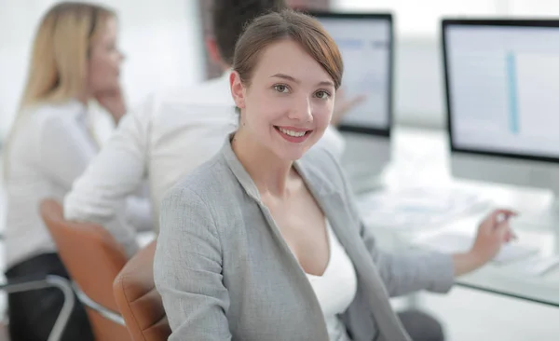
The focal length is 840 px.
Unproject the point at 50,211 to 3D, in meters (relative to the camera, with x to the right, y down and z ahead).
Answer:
(-0.55, 0.10, 2.02)

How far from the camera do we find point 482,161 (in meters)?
2.48

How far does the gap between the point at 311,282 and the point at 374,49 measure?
4.35 feet

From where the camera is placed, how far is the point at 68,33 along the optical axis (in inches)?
104

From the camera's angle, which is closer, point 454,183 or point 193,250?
point 193,250

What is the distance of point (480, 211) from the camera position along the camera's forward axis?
2.32m

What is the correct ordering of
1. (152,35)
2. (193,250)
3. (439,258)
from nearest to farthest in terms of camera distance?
1. (193,250)
2. (439,258)
3. (152,35)

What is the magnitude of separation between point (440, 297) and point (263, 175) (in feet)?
6.58

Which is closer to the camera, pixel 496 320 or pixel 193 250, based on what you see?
pixel 193 250

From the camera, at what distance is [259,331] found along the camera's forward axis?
1.48m

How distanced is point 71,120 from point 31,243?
0.39 m

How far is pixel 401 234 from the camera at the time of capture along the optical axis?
217 centimetres

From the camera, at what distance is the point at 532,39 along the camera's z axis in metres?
2.20

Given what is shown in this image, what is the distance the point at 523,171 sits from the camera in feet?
7.66

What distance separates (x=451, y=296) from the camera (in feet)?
11.1

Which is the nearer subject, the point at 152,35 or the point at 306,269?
the point at 306,269

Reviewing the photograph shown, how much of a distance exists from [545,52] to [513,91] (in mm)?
143

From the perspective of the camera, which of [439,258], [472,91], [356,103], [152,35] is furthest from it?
[152,35]

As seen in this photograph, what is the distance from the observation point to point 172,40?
19.7 feet

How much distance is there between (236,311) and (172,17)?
4.74 meters

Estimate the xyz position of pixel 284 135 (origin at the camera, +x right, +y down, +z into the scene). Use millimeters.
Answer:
(9, -62, 1482)

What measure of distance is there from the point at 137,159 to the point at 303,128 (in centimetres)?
63

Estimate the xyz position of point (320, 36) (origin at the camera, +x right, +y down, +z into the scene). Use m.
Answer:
(0.07, -0.23, 1.47)
